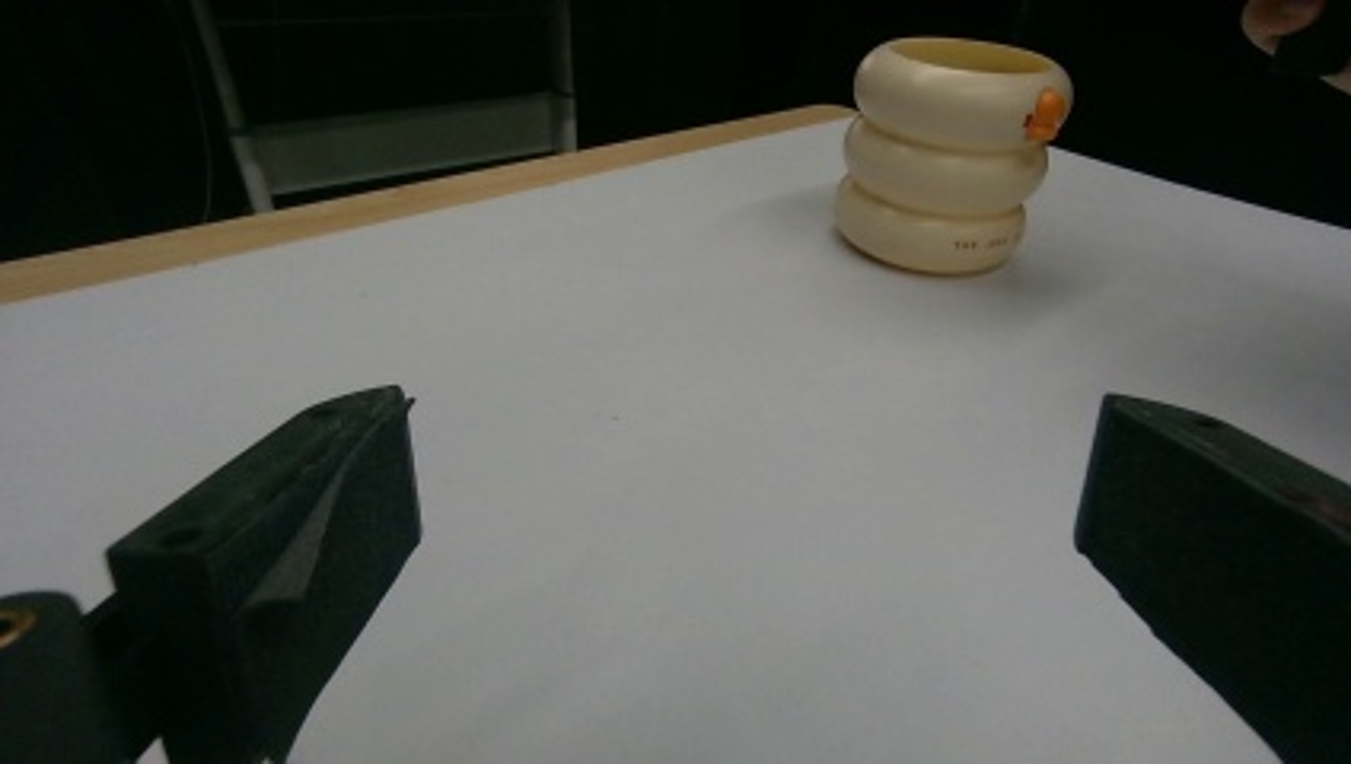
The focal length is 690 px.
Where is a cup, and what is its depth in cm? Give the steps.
Position in the image: (963, 103)
Opposite edges: (845, 139), (1043, 171)
Size in pixels = √((1043 - 845)² + (171 - 139)²) = 201 px
True size ≈ 9.6 cm
Distance from the camera = focal length × true size / size in pixels = 690 × 9.6 / 201 = 33.0 cm
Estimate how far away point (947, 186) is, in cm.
32.8
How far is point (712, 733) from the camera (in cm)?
16.7
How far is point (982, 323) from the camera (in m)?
0.33
